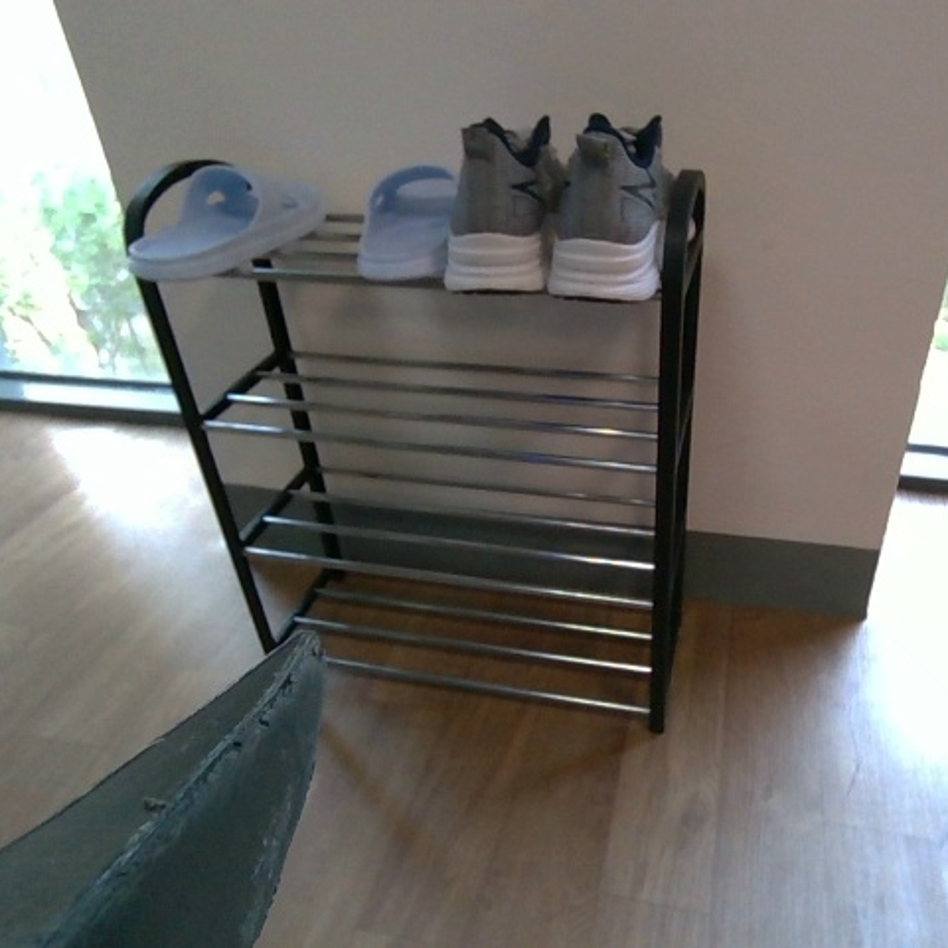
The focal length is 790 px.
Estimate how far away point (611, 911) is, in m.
0.739
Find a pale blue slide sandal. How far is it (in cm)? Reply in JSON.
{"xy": [241, 216], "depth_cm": 68.4}
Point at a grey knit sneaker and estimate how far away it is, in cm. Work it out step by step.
Position in the image: (607, 251)
Edge pixels: (601, 298), (620, 129)
Apparent size = √((620 - 601)² + (298 - 129)²) = 170 px
True size ≈ 12.8 cm
Distance from the camera = focal length · true size / apparent size = 790 · 12.8 / 170 = 59.5 cm
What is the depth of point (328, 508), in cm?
107.2
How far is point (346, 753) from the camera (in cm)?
89.6
